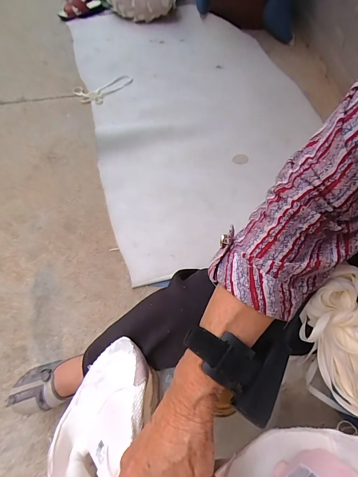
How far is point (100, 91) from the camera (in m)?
1.246
